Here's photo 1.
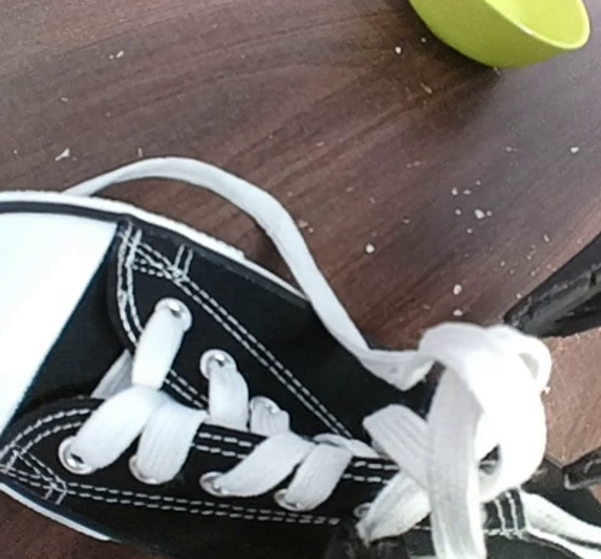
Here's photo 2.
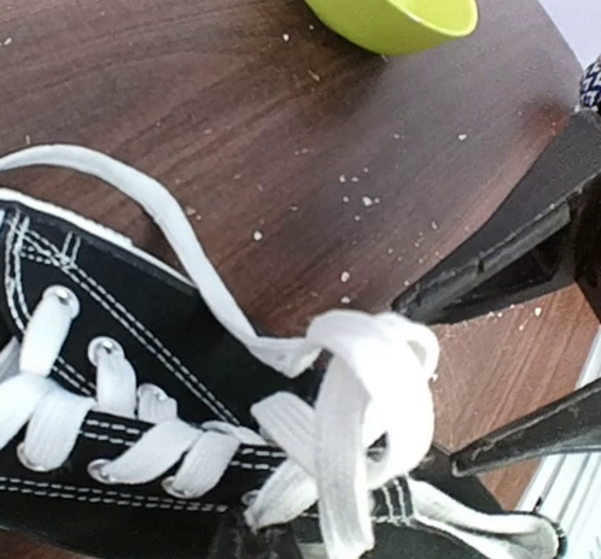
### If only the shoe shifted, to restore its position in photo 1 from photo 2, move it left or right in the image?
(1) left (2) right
(2) right

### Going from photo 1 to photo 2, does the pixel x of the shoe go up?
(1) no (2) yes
(1) no

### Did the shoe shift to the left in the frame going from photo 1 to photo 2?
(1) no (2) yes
(2) yes

